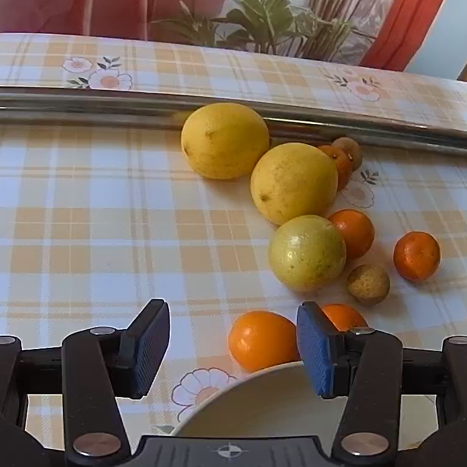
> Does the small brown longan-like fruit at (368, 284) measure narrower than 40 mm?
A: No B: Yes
B
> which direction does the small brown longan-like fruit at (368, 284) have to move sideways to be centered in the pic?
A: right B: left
B
